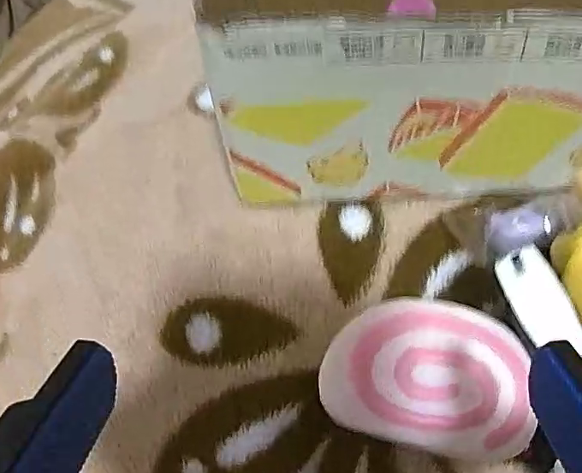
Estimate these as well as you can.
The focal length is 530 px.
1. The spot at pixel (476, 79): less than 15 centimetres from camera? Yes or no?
no
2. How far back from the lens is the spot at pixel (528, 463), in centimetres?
~19.4 centimetres
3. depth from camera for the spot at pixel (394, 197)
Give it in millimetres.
~256 millimetres
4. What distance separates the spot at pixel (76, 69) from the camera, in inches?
~13.6 inches
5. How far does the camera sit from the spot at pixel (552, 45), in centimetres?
~17.2 centimetres
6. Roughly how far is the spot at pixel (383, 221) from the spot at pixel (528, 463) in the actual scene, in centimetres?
~13.4 centimetres
